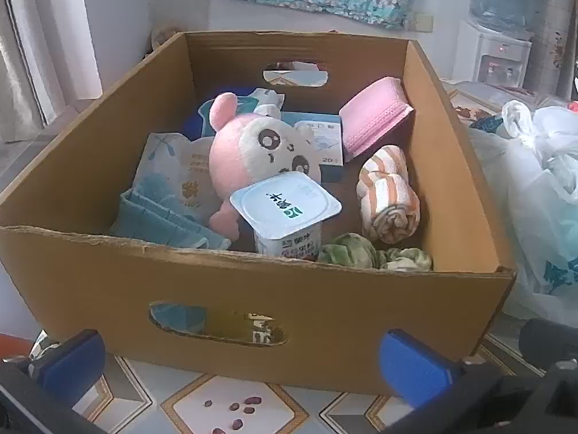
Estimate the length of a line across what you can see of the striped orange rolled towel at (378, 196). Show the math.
True size ≈ 4.6 cm
Edges: (358, 200), (414, 191)
Apparent size = √((414 - 358)² + (200 - 191)²) = 57 px
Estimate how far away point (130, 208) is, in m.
0.325
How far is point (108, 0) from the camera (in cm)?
141.5
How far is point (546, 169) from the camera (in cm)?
27.3
